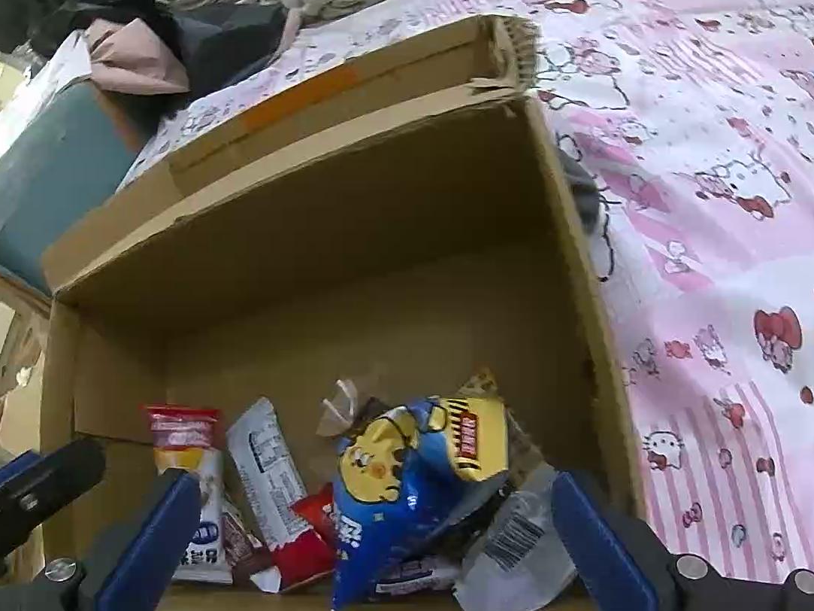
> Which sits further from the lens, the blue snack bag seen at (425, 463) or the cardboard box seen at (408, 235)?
The cardboard box, by depth.
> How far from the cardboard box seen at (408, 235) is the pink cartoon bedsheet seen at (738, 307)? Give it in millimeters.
The distance is about 175 millimeters.
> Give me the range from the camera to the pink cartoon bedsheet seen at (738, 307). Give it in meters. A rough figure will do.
The camera is 0.18 meters from the pink cartoon bedsheet seen at (738, 307).
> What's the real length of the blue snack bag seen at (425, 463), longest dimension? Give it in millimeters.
Looks like 81 millimeters.
